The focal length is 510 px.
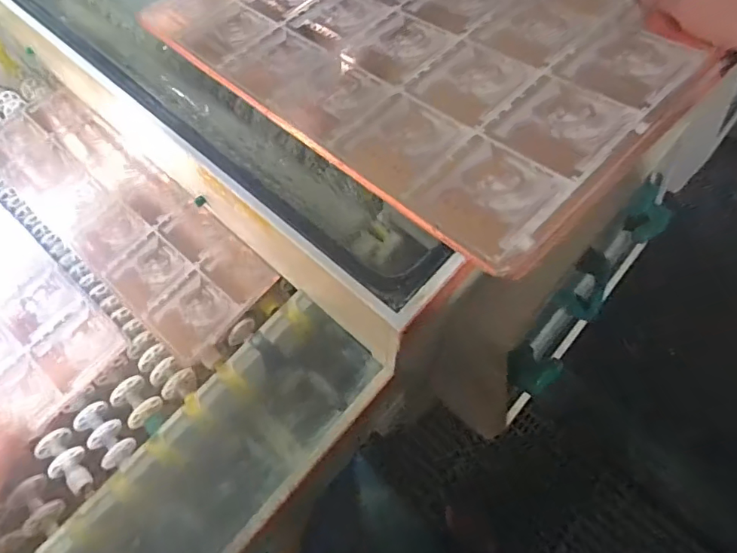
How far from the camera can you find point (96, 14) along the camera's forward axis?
73.5 cm

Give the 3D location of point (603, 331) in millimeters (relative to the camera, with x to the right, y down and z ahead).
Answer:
(560, 124, 1311)

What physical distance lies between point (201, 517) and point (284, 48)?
461 millimetres

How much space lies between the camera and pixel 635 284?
1255 millimetres

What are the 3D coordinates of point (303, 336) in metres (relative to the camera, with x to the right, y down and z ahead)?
(-0.073, 0.062, 0.552)

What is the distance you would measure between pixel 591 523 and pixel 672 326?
0.501 m

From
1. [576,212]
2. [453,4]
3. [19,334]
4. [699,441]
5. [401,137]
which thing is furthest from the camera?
[699,441]

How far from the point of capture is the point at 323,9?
0.504 metres

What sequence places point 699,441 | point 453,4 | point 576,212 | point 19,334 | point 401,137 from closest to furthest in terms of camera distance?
1. point 576,212
2. point 401,137
3. point 453,4
4. point 19,334
5. point 699,441

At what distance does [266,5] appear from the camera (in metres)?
0.521

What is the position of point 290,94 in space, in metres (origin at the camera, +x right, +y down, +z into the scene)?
(-0.073, -0.170, 0.452)

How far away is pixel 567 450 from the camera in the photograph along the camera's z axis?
4.482 feet

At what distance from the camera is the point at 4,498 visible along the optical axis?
51.5cm

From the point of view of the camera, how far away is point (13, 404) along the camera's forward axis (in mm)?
530

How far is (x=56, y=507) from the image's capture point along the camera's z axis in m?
0.525

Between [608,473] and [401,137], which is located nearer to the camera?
[401,137]

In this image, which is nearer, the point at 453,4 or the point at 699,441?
the point at 453,4

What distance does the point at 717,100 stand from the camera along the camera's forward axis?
86.1 centimetres

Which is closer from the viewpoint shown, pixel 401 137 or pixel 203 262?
pixel 401 137

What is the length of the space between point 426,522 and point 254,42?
3.886 feet

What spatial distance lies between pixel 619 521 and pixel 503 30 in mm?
1243

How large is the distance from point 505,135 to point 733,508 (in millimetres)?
1255

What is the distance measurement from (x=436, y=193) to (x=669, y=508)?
1.284 m
